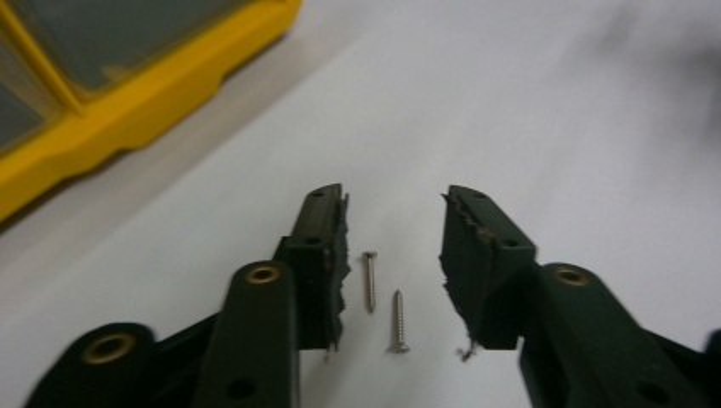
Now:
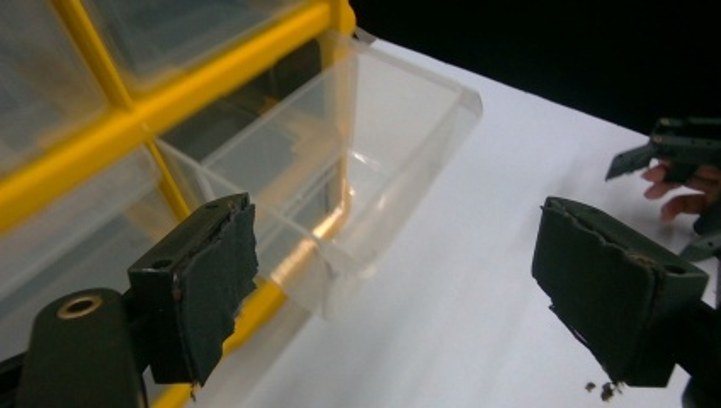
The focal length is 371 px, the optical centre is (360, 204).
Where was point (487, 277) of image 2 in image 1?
[513, 111]
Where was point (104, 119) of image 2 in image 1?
out of view
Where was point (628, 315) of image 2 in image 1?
on the gripper
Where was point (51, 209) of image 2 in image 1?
out of view
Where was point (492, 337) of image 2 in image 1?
[522, 188]
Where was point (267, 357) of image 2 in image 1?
[133, 199]
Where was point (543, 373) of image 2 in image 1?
[605, 241]
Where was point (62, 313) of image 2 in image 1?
on the gripper
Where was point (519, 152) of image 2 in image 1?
out of view
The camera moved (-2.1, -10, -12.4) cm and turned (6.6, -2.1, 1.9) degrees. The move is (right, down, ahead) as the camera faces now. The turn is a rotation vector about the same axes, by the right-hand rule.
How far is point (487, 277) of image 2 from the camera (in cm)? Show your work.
In image 1: (513, 111)
Lens distortion: small
Without the rotation = (513, 111) rotated by (-6.6, 2.1, -1.9) degrees = (523, 149)
Parallax in y = 149 - 277 = -128 px
Pixels from centre = 149 - 204 = -55 px
Depth = (focal length * move down - pixels from centre * move ahead) / parallax = (371 * (-10) - (-55) * (-12.4)) / (-128) = (-3710 - 682) / (-128) = -4392 / (-128) = 34.3 cm
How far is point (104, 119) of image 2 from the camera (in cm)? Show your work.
In image 1: out of view, so can't triangulate
Estimated depth: about 13.2 cm
